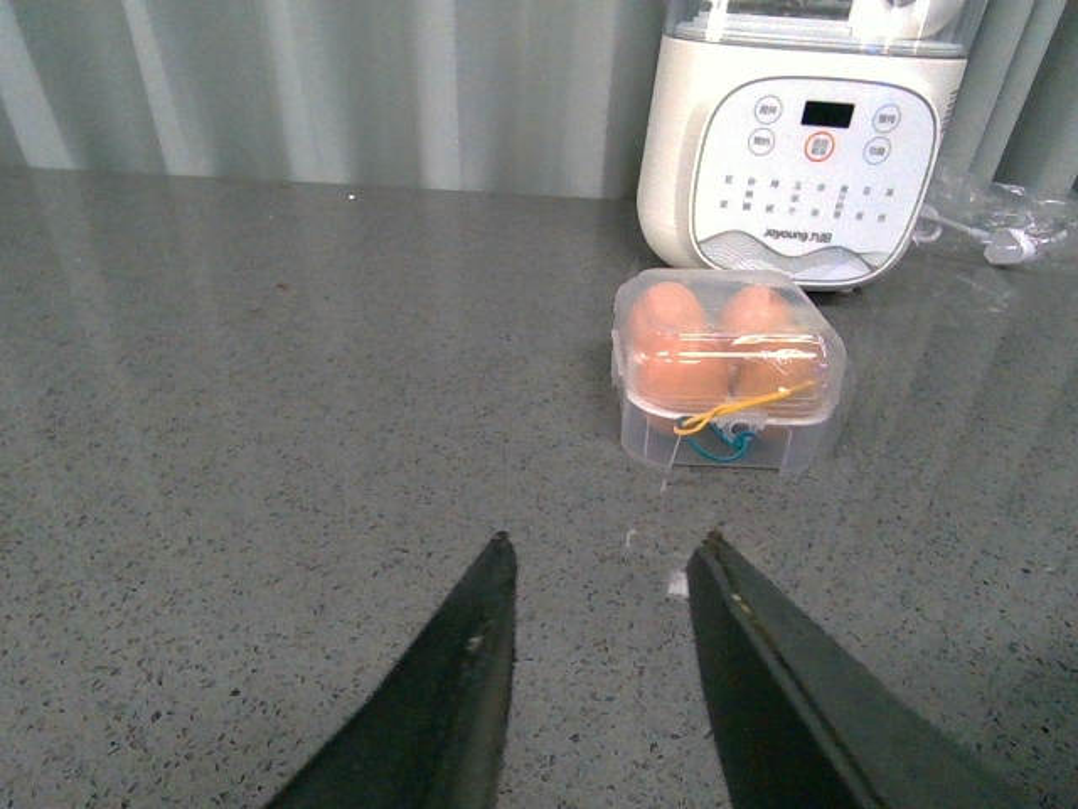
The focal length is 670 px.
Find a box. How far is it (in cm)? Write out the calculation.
Pixel: (728, 369)
Opposite edges: (612, 365), (844, 375)
Size in pixels = sqrt((844 - 612)^2 + (375 - 365)^2) = 232 px
True size: about 10.5 cm
Depth = focal length * true size / size in pixels = 670 * 10.5 / 232 = 30.3 cm
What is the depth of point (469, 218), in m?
0.657
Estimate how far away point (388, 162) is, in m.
0.730
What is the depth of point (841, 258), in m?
0.469
